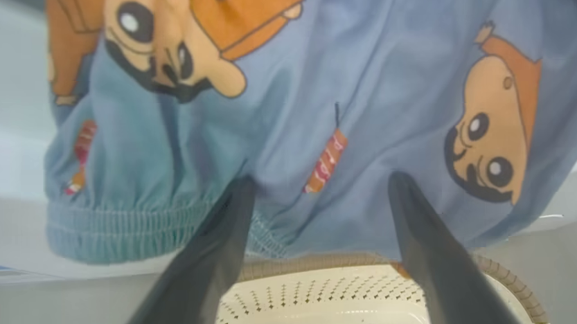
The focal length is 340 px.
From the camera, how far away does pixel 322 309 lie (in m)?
0.34

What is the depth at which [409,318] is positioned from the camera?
34.4 cm

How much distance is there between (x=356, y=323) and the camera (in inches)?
13.61

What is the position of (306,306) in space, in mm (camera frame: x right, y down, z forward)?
(18, 135, 335)

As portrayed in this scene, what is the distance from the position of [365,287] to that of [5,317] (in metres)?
0.33

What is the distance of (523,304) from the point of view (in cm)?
22.1

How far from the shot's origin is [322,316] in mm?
344

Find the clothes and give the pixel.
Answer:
[386,54]

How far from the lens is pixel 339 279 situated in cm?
27.6

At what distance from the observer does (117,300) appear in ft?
1.15

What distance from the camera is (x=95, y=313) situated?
1.133 ft

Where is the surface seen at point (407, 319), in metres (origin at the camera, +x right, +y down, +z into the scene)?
(0.120, 0.158, 0.344)
